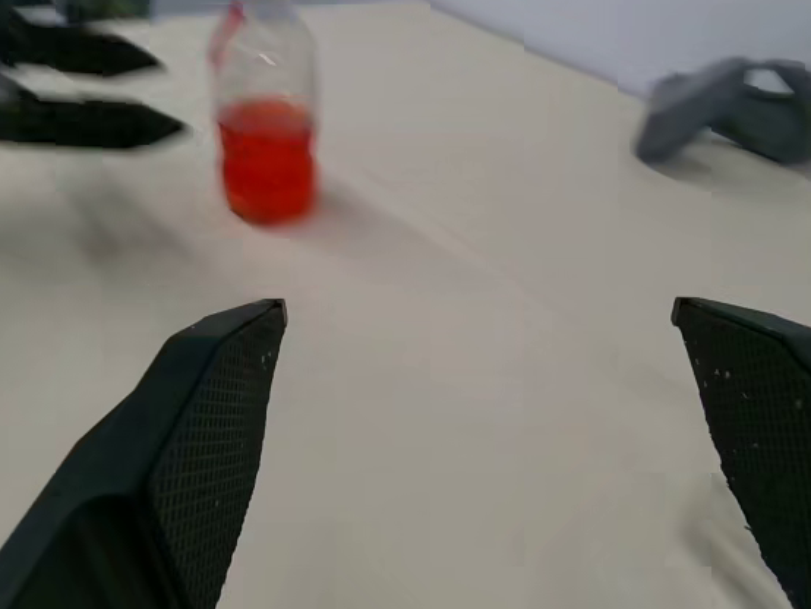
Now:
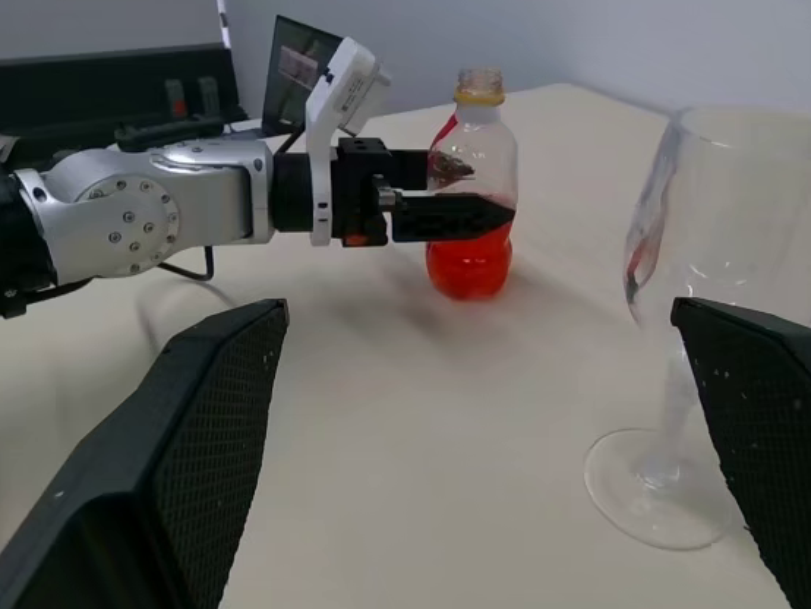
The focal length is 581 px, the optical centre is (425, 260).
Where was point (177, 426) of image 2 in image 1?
on the gripper
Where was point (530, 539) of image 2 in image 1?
[330, 444]
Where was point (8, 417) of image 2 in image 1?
out of view
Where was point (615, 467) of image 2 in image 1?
[419, 372]
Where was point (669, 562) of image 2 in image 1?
[459, 455]
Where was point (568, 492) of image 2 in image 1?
[372, 398]
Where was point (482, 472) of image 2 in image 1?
[287, 383]
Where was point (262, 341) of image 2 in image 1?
on the gripper
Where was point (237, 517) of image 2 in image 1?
on the gripper
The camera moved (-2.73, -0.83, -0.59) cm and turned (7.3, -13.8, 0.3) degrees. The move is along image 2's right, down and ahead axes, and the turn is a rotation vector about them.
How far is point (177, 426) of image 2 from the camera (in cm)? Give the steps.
In image 1: it moves with the camera, so can't triangulate
Depth ≈ 6.1 cm
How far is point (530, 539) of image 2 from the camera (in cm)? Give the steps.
In image 1: (330, 444)
Lens distortion: small
Without the rotation = (330, 444) rotated by (-7.3, 13.8, -0.3) degrees = (471, 527)
Disparity in x = 471 − 530 = -59 px
Pixels from centre = 471 − 425 = 46 px
Depth = (focal length × move right − pixels from centre × move ahead) / disparity = (581 × (-2.73) − 46 × (-0.59)) / (-59) = (-1586.13 − (-27.14)) / (-59) = -1558.99 / (-59) = 26.4 cm
